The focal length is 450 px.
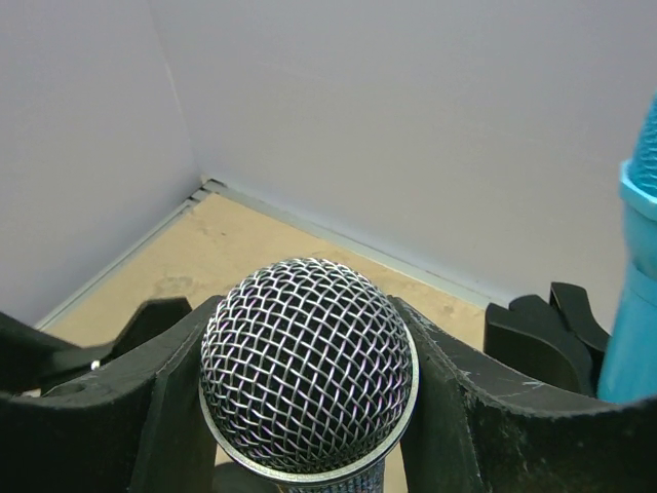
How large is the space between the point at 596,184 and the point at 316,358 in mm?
437

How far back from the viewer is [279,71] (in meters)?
0.57

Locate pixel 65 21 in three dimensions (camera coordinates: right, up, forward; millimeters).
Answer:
(-324, 277, 535)

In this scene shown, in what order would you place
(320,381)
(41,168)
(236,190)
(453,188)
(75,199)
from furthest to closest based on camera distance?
(236,190), (75,199), (41,168), (453,188), (320,381)

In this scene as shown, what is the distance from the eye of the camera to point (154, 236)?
28.24 inches

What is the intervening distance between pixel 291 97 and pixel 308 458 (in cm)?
55.0

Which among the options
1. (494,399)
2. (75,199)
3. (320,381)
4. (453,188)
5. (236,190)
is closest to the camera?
(494,399)

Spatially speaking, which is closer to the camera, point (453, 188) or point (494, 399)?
point (494, 399)

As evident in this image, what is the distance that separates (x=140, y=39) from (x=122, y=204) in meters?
0.25

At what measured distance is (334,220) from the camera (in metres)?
0.70

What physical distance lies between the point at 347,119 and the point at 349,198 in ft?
0.42

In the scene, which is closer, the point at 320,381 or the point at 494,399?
the point at 494,399

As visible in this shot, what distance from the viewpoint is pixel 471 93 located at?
45.0cm

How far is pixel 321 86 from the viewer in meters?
0.55

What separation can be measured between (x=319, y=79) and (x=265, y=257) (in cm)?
26.6

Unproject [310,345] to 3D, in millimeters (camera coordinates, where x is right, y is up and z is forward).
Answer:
(-4, -21, 96)

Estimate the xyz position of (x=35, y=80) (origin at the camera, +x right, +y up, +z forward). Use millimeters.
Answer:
(-361, 204, 533)

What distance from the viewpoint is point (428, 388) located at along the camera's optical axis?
94 mm

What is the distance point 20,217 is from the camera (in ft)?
1.89

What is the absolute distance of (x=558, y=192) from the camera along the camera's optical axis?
46.3 cm

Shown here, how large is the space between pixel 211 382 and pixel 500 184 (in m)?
0.46

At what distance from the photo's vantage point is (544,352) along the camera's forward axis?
0.18 meters

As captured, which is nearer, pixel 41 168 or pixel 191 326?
pixel 191 326
